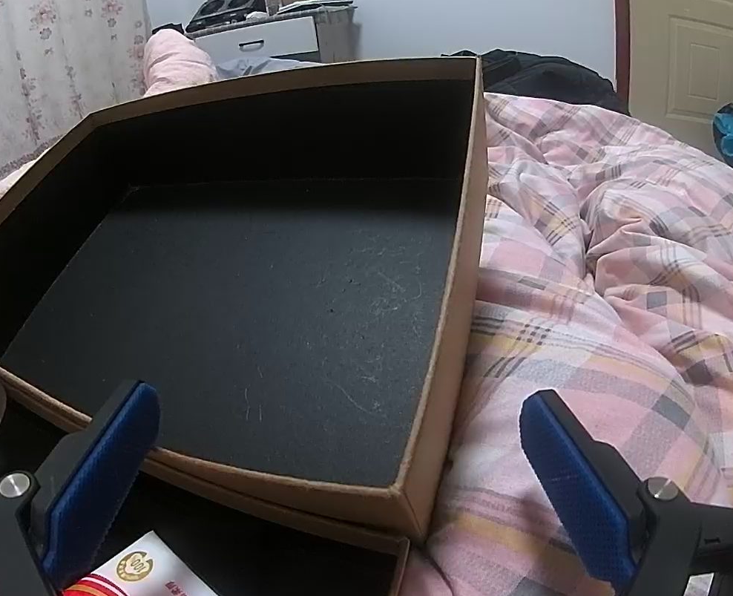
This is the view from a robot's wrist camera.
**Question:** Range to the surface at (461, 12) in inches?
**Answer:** around 63.6 inches

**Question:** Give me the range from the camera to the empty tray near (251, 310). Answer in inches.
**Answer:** around 8.5 inches

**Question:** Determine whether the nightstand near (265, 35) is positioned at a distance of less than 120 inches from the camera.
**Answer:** yes

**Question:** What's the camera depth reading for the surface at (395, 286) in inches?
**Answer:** around 8.4 inches

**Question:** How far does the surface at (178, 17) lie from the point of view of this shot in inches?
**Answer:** around 72.6 inches

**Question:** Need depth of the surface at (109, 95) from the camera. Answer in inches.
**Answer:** around 58.2 inches

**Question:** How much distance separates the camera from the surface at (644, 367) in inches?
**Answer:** around 6.1 inches

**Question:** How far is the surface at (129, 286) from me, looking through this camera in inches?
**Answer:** around 9.8 inches

